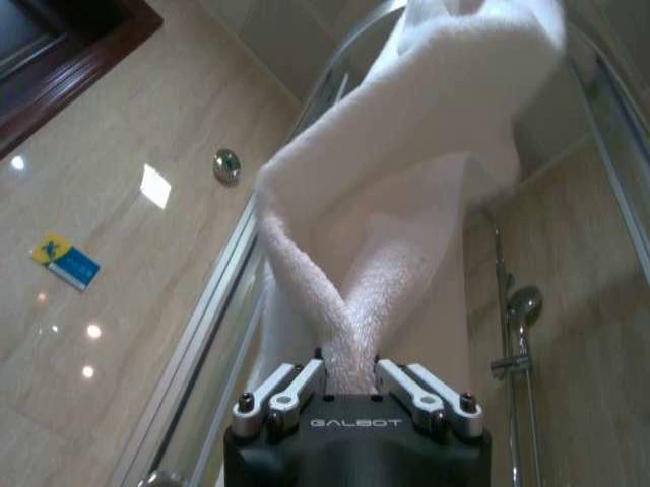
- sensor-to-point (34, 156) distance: 33 in
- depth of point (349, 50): 36 in
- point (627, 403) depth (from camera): 31 in
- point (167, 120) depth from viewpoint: 43 in
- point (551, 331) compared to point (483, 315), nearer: point (551, 331)
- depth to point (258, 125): 51 in
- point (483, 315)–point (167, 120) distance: 49 in
